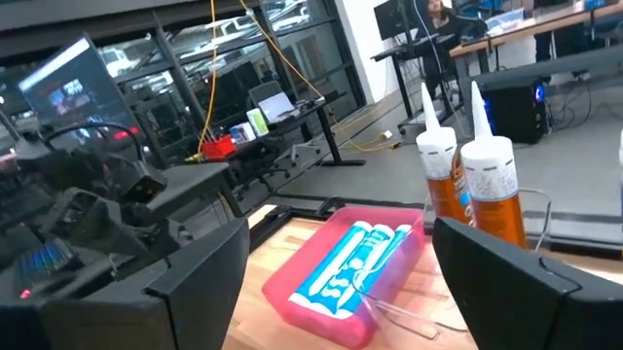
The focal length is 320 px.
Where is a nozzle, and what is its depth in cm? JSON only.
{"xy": [481, 121], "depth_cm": 32.9}
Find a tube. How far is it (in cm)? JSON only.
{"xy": [488, 155], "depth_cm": 32.5}
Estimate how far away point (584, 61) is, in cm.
228.0
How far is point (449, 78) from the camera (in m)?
3.257
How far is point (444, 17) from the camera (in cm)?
311.4
